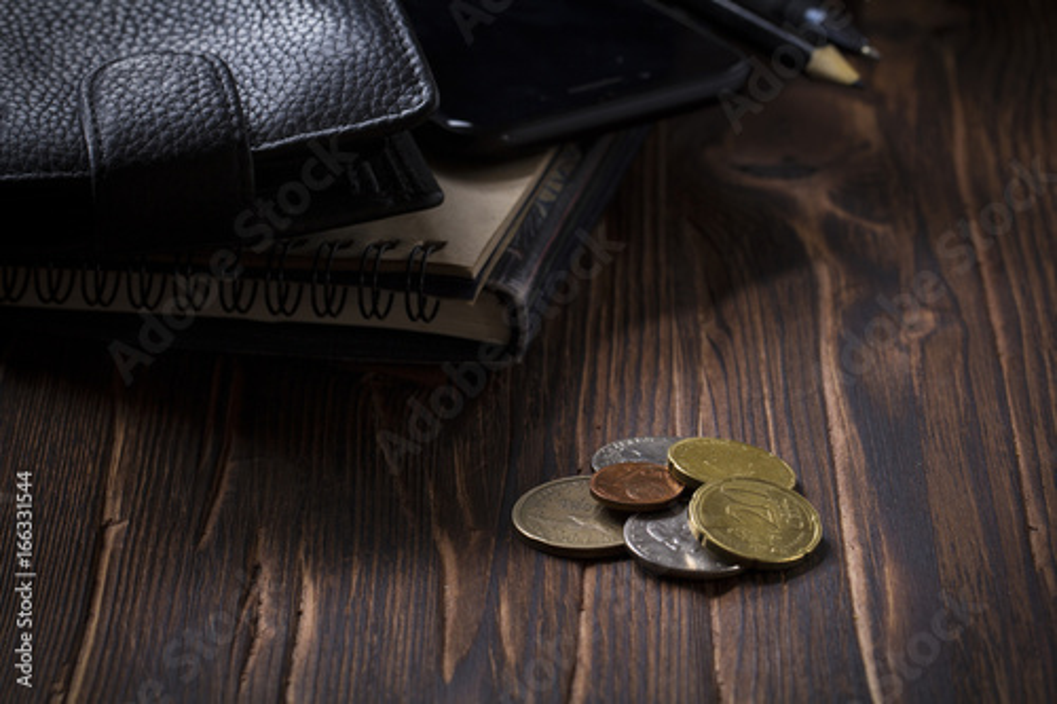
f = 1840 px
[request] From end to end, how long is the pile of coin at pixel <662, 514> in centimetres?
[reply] 5.3 cm
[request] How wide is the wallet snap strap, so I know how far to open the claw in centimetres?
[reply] 3.5 cm
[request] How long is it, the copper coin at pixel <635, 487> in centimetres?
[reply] 1.6 cm
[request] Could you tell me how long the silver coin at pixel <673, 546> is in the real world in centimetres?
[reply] 2.0 cm
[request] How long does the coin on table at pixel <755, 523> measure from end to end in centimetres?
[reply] 2.3 cm
